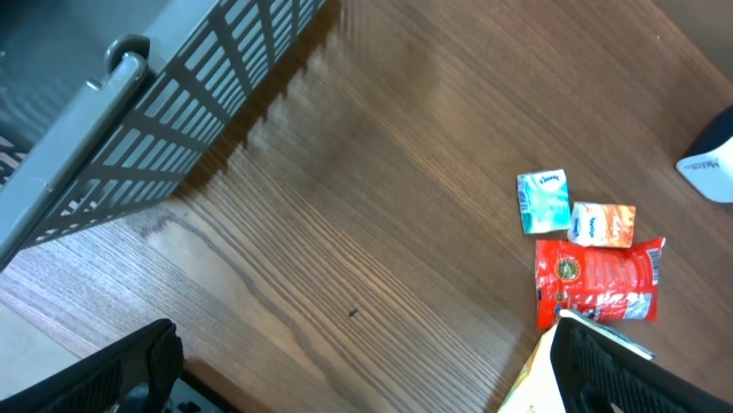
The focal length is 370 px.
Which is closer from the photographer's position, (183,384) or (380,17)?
(183,384)

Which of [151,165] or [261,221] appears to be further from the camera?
[261,221]

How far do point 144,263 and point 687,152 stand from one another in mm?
689

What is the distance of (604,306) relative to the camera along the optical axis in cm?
45.0

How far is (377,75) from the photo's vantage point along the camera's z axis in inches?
17.37

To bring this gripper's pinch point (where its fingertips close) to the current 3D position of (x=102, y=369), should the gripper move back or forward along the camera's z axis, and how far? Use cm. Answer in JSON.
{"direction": "back", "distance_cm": 2.6}

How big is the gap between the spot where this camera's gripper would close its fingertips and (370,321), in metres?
0.36

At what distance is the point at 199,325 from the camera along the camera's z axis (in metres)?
0.42

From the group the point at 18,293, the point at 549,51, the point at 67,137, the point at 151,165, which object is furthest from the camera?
the point at 549,51

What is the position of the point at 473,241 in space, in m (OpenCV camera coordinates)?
(0.131, 0.041, 0.458)

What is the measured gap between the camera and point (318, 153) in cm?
43.4

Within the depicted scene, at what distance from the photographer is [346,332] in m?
0.44

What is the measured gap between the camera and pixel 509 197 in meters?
0.46

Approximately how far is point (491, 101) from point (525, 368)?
1.109 feet

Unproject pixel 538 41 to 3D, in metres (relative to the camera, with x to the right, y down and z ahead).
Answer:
(0.216, -0.209, 0.465)

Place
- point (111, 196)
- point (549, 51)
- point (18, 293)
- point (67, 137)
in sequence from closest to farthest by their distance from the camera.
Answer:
point (67, 137), point (111, 196), point (18, 293), point (549, 51)

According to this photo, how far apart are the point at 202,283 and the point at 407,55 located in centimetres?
35.7

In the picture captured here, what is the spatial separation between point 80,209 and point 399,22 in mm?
379

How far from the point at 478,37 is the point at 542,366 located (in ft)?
1.37

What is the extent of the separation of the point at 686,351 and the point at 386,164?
0.48 m

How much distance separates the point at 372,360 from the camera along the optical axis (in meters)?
0.45

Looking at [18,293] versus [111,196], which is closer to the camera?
[111,196]

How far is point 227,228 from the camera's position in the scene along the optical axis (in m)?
0.42

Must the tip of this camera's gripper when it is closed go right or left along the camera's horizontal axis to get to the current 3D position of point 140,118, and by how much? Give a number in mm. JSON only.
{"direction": "left", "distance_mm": 126}

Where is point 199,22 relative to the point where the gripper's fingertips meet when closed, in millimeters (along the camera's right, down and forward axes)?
(-85, -129, 95)

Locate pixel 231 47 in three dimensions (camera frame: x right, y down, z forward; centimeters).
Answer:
(-9.1, -10.7, 24.8)

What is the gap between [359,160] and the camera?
440 mm
